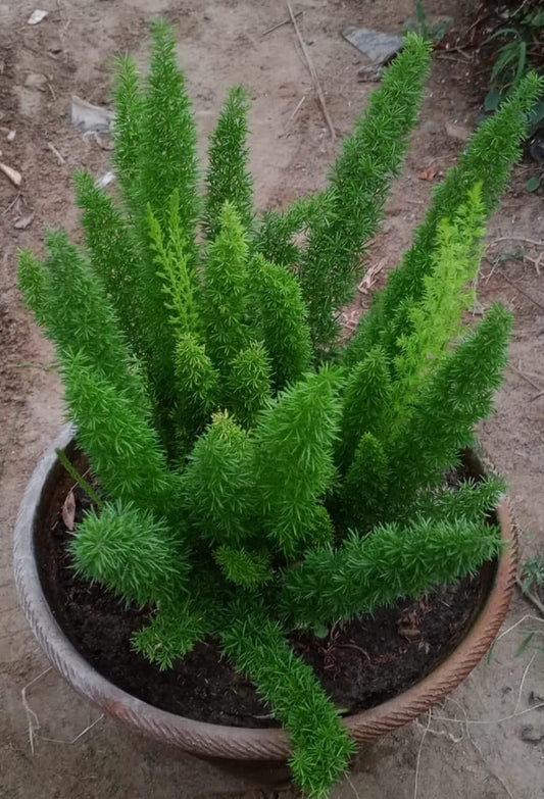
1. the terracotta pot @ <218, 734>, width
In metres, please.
Measured across, the terracotta pot @ <218, 734> comes to 0.309 m.
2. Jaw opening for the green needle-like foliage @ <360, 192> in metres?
Side to side, the width of the green needle-like foliage @ <360, 192> is about 0.041 m.
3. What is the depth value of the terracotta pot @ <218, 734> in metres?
The depth of the terracotta pot @ <218, 734> is 0.793 m.
